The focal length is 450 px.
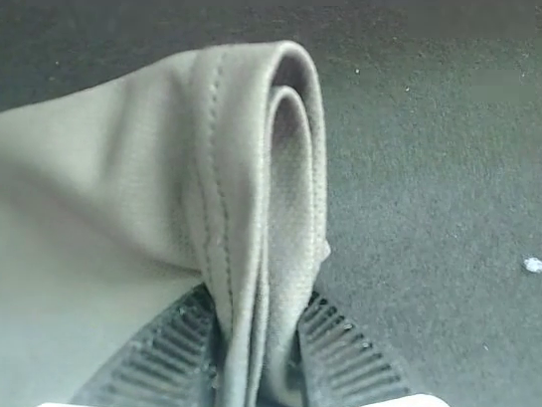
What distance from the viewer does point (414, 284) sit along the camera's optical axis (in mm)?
173

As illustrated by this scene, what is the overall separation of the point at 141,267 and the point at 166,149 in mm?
38

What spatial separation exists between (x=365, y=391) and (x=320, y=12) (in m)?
0.168

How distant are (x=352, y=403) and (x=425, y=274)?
0.352 ft

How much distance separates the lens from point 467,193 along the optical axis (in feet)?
0.616

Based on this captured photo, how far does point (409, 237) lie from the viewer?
0.584ft

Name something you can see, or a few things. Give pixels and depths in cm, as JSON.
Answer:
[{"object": "grey shirt", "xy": [162, 214], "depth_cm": 13.1}]

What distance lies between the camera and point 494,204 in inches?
7.42

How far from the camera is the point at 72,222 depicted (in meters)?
0.136

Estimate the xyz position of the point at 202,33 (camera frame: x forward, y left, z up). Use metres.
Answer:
(0.187, 0.028, 0.070)

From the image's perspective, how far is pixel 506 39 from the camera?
215 millimetres

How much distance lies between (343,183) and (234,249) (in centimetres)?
8.4

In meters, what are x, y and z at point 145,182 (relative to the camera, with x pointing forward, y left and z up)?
(0.129, 0.036, 0.006)

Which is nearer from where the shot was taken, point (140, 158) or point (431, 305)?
point (140, 158)

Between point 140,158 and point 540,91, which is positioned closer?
point 140,158

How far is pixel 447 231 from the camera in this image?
181 mm

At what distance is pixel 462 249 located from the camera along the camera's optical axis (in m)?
0.180

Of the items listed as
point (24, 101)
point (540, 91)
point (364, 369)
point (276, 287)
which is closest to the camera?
point (364, 369)
